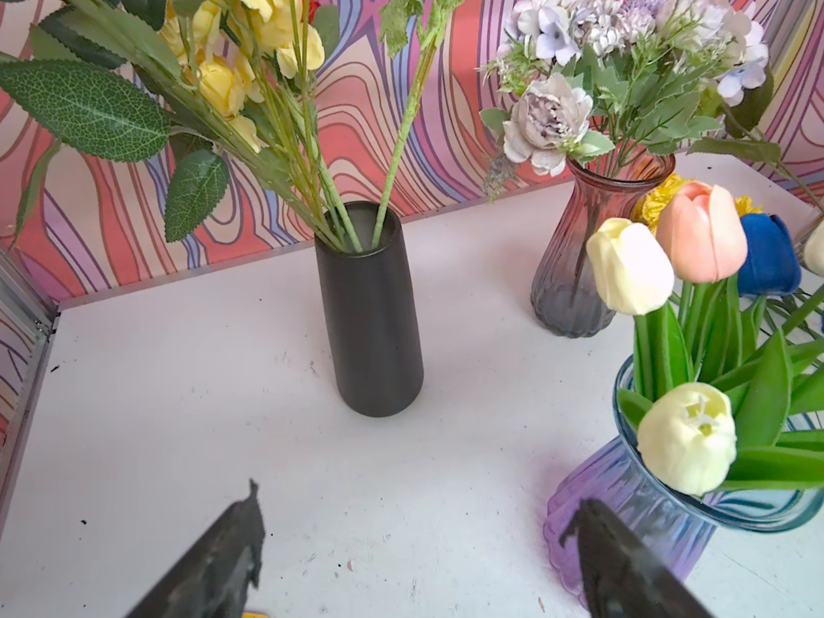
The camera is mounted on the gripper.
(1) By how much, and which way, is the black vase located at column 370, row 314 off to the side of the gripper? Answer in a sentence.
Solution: Measured sideways from the fingers, the position of the black vase located at column 370, row 314 is 3.6 cm left.
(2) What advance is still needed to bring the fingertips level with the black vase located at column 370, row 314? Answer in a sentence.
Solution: Along where the gripper points, the separation between its tips and the black vase located at column 370, row 314 is 25.3 cm.
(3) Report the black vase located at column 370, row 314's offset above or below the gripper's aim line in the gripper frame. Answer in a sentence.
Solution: The up/down offset of the black vase located at column 370, row 314 from the tool axis, in the end effector's frame, is 10.2 cm down.
